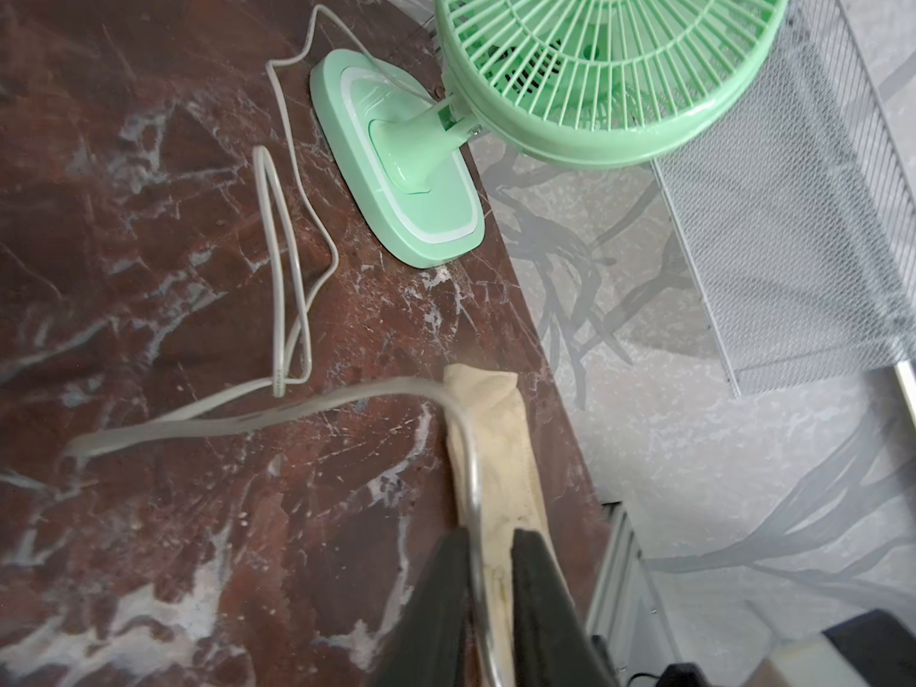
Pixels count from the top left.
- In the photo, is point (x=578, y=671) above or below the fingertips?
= below
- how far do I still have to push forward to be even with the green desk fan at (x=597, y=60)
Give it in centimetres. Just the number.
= 21.9
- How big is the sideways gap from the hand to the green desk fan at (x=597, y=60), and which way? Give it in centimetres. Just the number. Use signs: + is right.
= +6.5
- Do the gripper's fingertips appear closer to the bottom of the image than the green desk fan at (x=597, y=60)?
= yes
